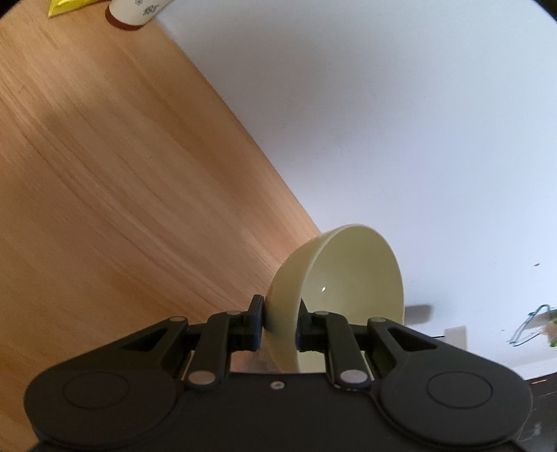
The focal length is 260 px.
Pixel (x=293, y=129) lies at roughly 345 millimetres from the camera.
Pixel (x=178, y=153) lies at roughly 242 millimetres from the camera.
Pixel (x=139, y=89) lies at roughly 205 millimetres from the camera.
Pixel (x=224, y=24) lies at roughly 237 millimetres from the camera.
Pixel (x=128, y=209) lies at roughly 192 millimetres from the camera.
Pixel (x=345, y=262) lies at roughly 178 millimetres from the camera.
